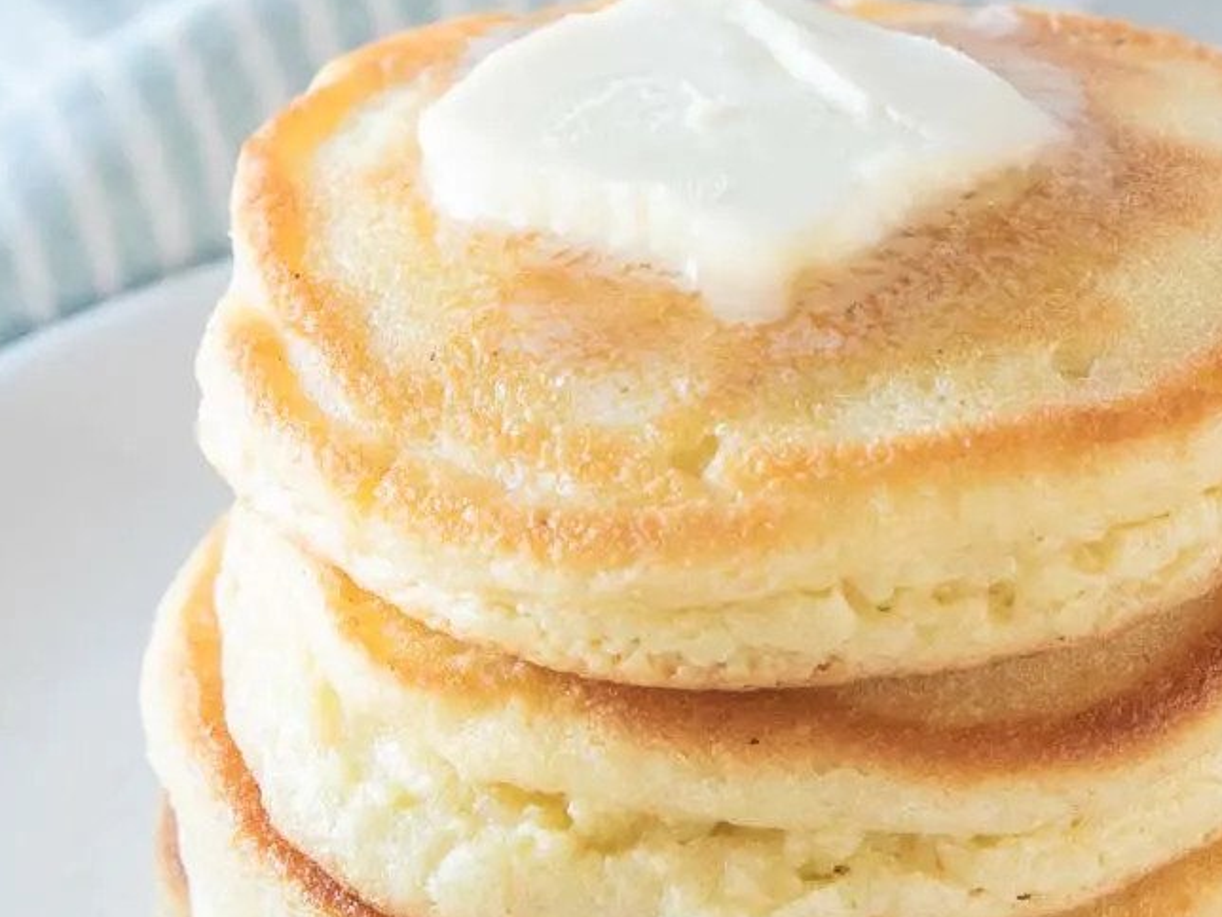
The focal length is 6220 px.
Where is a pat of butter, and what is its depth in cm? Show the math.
Pixel: (722, 135)
Edge pixels: (424, 135), (1057, 128)
Size in pixels = sqrt((1057 - 424)^2 + (135 - 128)^2) = 633 px
Actual size: about 4.8 cm
Depth = focal length * actual size / size in pixels = 6220 * 4.8 / 633 = 47.2 cm
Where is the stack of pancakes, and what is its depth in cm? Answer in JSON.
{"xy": [780, 714], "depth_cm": 44.3}
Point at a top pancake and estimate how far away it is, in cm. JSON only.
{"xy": [828, 416], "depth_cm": 44.3}
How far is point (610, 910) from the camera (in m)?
0.445
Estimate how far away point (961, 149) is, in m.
0.468
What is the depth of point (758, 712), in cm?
44.3
